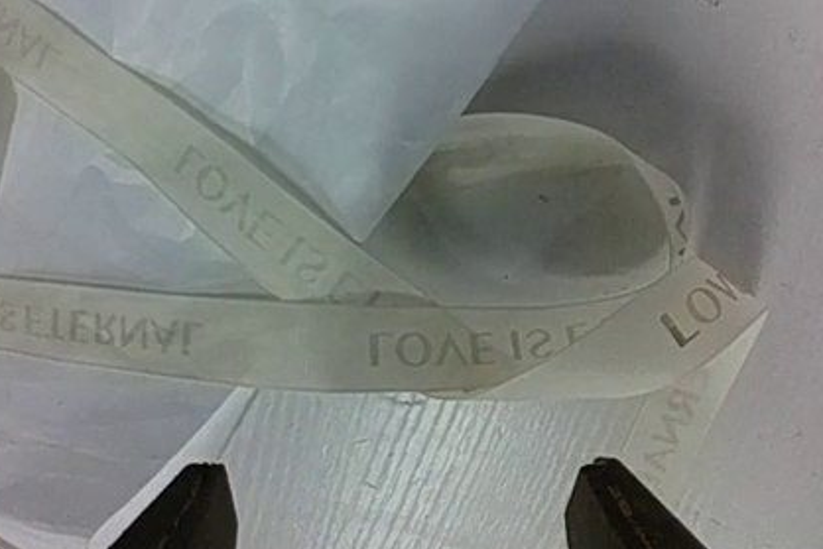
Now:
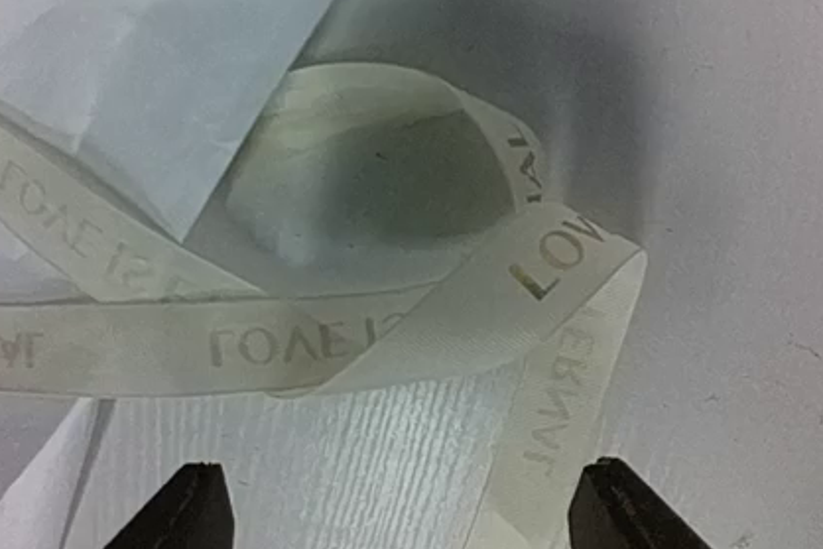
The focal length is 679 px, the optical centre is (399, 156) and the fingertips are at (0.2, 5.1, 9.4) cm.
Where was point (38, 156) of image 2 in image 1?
[220, 142]
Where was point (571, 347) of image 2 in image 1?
[690, 383]
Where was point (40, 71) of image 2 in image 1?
[223, 59]
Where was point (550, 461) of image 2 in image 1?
[657, 481]
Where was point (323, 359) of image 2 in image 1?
[473, 366]
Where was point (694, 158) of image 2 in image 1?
[809, 225]
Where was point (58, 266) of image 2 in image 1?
[229, 252]
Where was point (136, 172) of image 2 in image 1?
[317, 168]
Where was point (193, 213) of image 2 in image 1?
[375, 215]
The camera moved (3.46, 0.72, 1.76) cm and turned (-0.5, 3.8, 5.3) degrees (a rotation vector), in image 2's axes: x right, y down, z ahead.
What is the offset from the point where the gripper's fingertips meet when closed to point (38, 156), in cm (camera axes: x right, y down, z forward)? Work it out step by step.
In image 1: (220, 142)
Lens distortion: too large to triangulate
Estimated depth ~ 16.0 cm
Right of the camera ~ -9.4 cm
Down from the camera ~ 0.0 cm
From the fingertips = (right, down, depth) - fingertips = (-9.4, 0.0, 16.0) - (0.2, 5.1, 9.4) = (-9.6, -5.1, 6.6) cm
Is that point where the fingertips would close? no
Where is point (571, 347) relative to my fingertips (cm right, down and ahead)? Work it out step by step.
In image 1: (690, 383)
Lens distortion: too large to triangulate
Estimated depth ~ 17.4 cm
Right of the camera ~ 4.6 cm
Down from the camera ~ 5.1 cm
From the fingertips = (right, down, depth) - fingertips = (4.6, 5.1, 17.4) - (0.2, 5.1, 9.4) = (4.4, 0.0, 8.0) cm
Is that point where the fingertips would close? no
